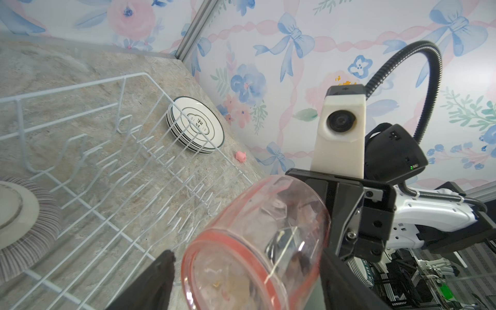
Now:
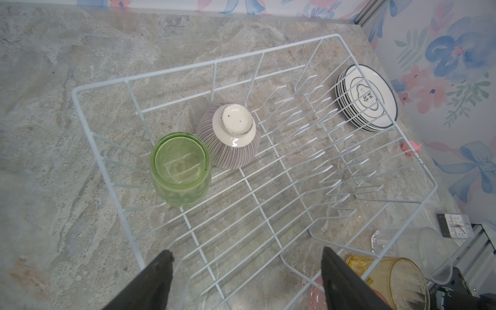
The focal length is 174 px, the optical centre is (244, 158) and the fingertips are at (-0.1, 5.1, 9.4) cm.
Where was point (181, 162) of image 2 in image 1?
out of view
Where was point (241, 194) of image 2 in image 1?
[45, 304]
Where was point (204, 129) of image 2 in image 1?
out of view
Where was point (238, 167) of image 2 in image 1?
[22, 271]
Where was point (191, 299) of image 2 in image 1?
out of view
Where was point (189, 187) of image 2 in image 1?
out of view
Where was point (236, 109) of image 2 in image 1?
out of view
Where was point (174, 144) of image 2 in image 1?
out of view
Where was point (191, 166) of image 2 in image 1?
out of view
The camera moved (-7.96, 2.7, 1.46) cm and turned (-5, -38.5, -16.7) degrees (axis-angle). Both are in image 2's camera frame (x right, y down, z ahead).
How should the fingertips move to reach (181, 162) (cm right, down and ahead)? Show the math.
In image 1: out of view, so can't triangulate
Depth ≈ 18.9 cm
Right of the camera = (x − centre x) × depth / focal length = (181 − 244) × 18.9 / 174 = -6.8 cm
Down from the camera = (y − centre y) × depth / focal length = (162 − 158) × 18.9 / 174 = 0.4 cm
Offset = (right, down, depth) − fingertips = (-6.8, 0.4, 18.9) − (-0.1, 5.1, 9.4) = (-6.7, -4.7, 9.5) cm
Between the fingers? no
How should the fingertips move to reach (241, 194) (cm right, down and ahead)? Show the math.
In image 1: (45, 304)
Lens distortion: small
With the camera's turn undone = (45, 304) rotated by (5, 38.5, 16.7) degrees = (198, 210)
Disparity in x = 198 − 241 = -43 px
Pixels from centre = 198 − 244 = -46 px
Depth = (focal length × move right − pixels from centre × move ahead) / disparity = (174 × (-7.96) − (-46) × 1.46) / (-43) = (-1385.04 − (-67.16)) / (-43) = -1317.88 / (-43) = 30.6 cm
Right of the camera ≈ -0.4 cm
Down from the camera ≈ 6.0 cm
Offset = (right, down, depth) − fingertips = (-0.4, 6.0, 30.6) − (-0.1, 5.1, 9.4) = (-0.3, 0.9, 21.2) cm
Between the fingers? no
